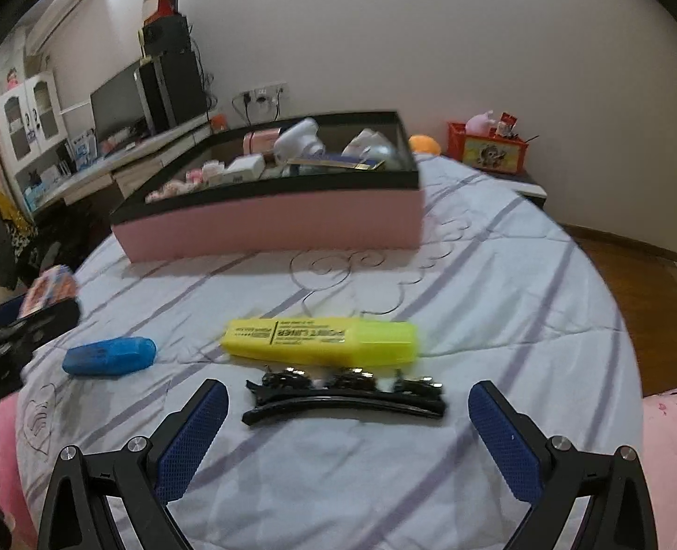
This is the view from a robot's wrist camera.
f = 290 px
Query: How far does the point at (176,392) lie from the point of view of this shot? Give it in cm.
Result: The depth is 13.1cm.
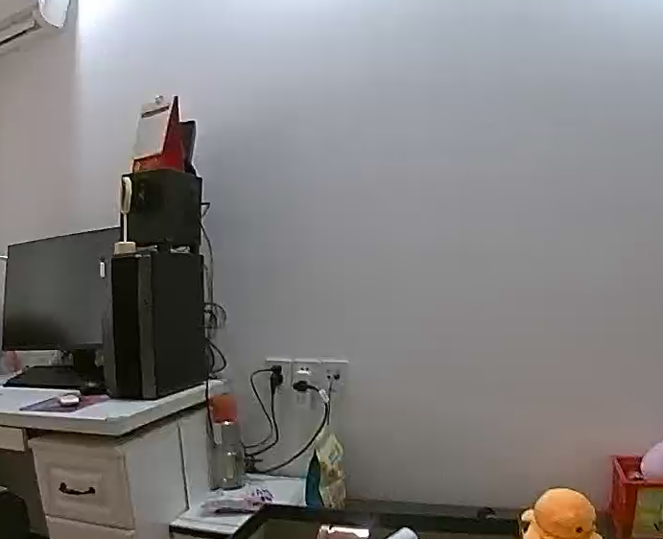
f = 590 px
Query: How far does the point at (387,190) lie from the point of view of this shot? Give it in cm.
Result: The depth is 159.3cm.
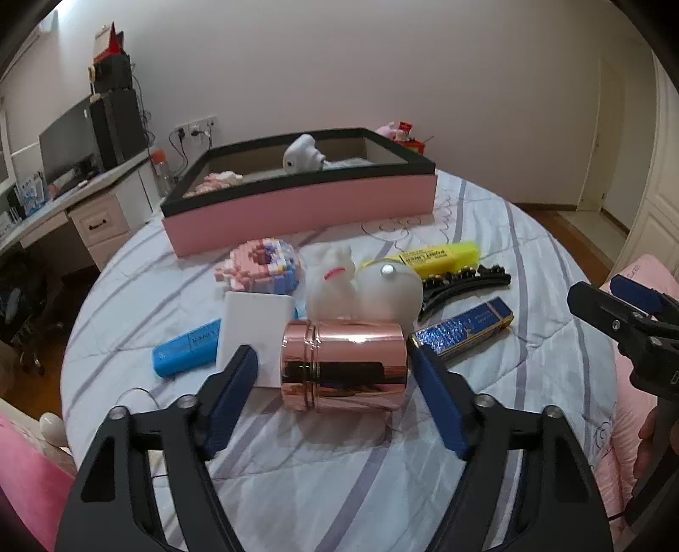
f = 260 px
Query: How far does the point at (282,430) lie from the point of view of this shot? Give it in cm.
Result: The depth is 11.1cm.
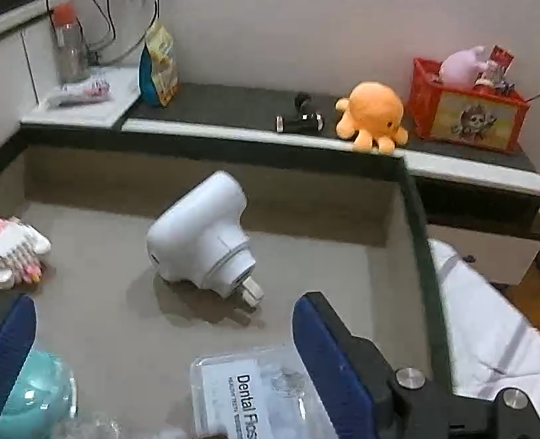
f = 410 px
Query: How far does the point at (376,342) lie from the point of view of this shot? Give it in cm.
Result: The depth is 21.1cm.
